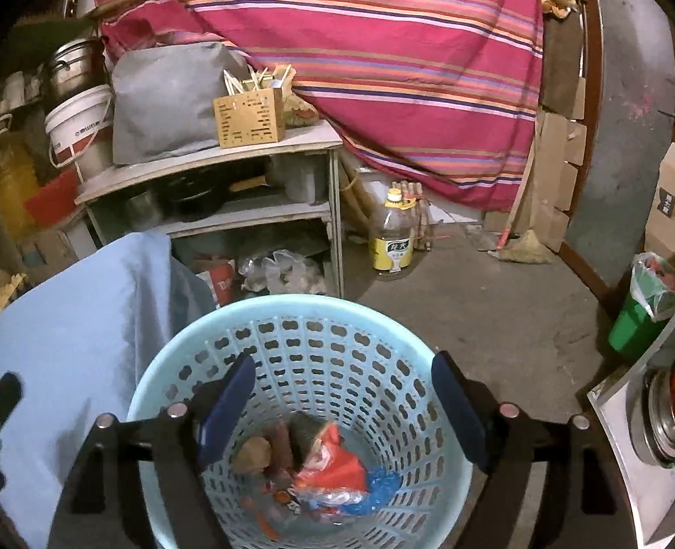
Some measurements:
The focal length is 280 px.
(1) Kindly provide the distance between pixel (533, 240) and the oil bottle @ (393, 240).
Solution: 761 millimeters
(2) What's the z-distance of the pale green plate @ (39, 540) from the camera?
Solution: There isn't a pale green plate in this view.
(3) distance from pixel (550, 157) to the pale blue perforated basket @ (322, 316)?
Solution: 1410 millimeters
